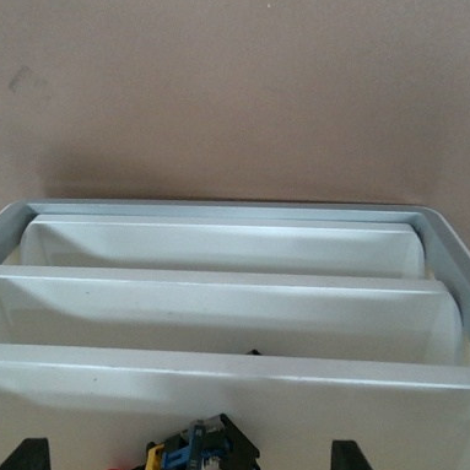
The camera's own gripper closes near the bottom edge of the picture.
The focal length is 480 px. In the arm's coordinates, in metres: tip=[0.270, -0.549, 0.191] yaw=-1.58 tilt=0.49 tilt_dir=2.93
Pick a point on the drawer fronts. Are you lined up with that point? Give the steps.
Drawer fronts: pixel (232, 301)
Where the gripper would land: (192, 467)
Offset right in the image ≈ 0.004 m
Offset up in the image ≈ -0.008 m, ignoring height (the point only appears above the landing spot because of the viewpoint)
Image right, in the arm's axes = (cos(yaw), sin(yaw)) = (cos(-1.58), sin(-1.58)) = (-0.009, -1.000)
Image up, in the arm's axes = (-sin(yaw), cos(yaw)) = (1.000, -0.009)
Move = offset right × image right + offset up × image up = 0.004 × (-0.009, -1.000) + (-0.008) × (1.000, -0.009) = (-0.008, -0.004) m
Target = tip + move = (0.270, -0.549) + (-0.008, -0.004) = (0.262, -0.553) m
Length of the move = √((-0.008)² + (-0.004)²) = 0.009 m
Lined up (within 0.02 m)? 0.009 < 0.02, so yes
